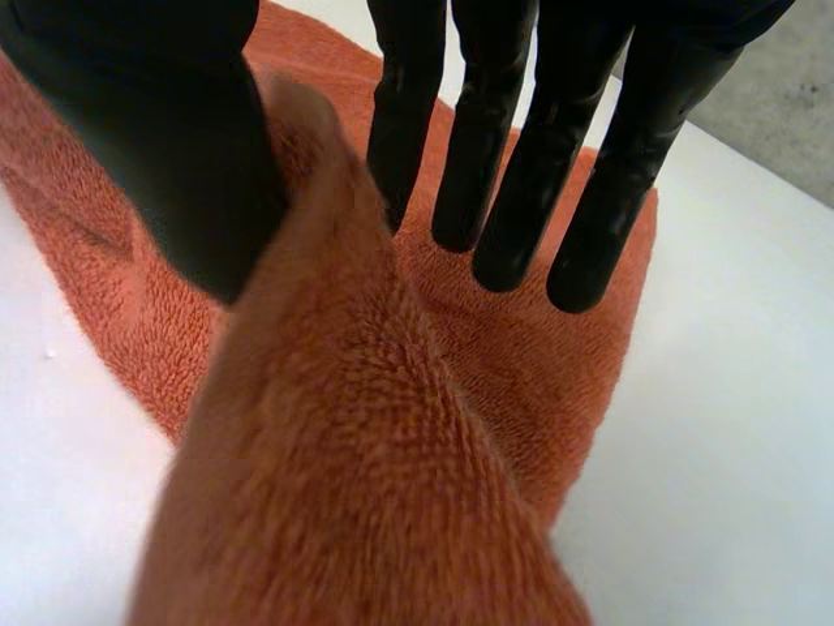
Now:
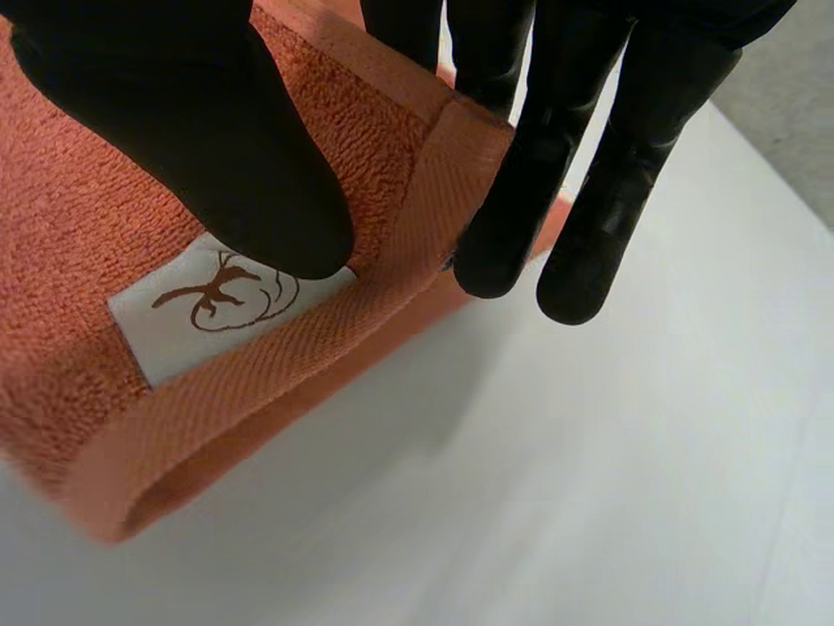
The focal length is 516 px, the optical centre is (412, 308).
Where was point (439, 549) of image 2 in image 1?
out of view
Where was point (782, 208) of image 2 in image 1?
out of view
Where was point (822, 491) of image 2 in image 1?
out of view
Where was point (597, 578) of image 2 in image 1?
out of view
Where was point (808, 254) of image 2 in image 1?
out of view
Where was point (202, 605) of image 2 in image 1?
out of view
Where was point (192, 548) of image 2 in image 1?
out of view
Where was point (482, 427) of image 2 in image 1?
out of view
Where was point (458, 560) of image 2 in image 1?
out of view
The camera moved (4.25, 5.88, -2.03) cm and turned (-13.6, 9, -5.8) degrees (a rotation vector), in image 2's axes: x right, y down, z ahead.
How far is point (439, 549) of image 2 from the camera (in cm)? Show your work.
In image 1: out of view, so can't triangulate
Depth by eye ≈ 23.6 cm
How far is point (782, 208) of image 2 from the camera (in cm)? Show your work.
In image 1: out of view, so can't triangulate
Depth by eye ≈ 50.9 cm
